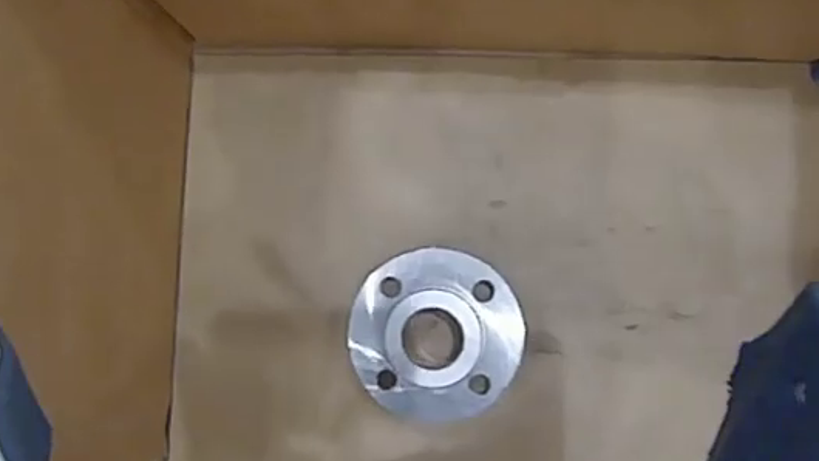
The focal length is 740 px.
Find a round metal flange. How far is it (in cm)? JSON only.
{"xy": [434, 325], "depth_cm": 24.4}
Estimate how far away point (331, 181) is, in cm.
24.8
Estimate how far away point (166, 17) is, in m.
0.230
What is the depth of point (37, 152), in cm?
17.0
